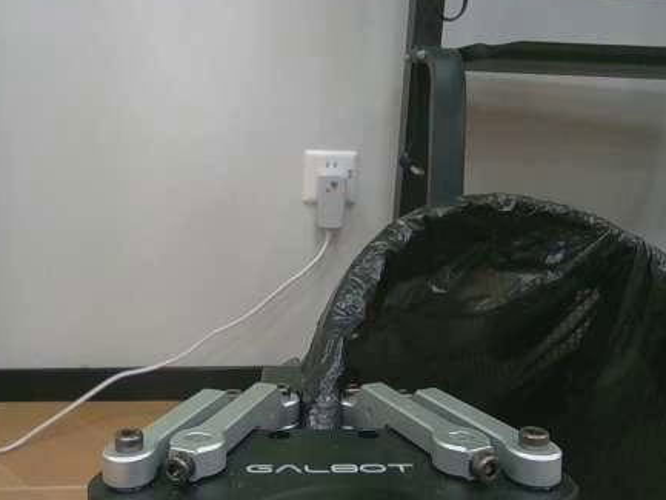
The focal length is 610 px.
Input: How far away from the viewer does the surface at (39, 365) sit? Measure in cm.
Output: I'd say 98.7 cm.
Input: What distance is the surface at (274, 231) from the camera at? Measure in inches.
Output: 39.4 in from the camera.
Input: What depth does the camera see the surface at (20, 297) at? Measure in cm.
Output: It's roughly 95.1 cm from the lens.
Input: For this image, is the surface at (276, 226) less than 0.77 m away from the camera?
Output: no
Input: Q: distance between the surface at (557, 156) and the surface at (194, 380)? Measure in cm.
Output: Close to 72.8 cm.
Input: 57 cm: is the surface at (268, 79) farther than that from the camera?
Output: yes
